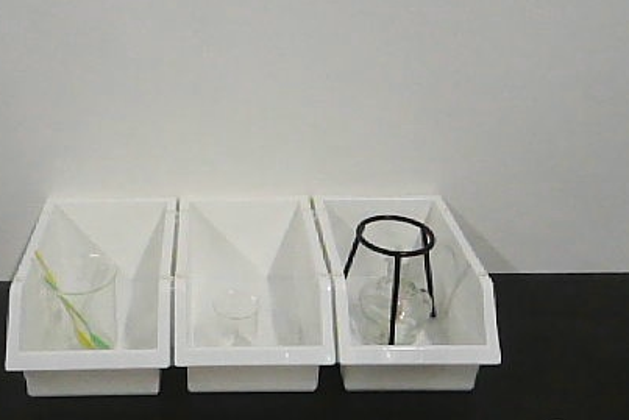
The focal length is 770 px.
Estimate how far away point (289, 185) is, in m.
0.91
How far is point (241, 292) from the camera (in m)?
0.93
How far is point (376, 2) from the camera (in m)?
0.83
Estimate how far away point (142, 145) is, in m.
0.89
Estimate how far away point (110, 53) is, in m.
0.84
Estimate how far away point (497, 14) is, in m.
0.84
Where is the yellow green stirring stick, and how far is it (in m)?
(88, 339), 0.830 m
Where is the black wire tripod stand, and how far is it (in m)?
(359, 239), 0.918 m
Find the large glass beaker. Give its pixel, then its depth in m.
(75, 289), 0.928 m
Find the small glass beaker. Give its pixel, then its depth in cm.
(236, 313), 87.9 cm
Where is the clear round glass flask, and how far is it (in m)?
(412, 316), 0.875 m
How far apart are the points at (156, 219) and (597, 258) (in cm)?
55.4
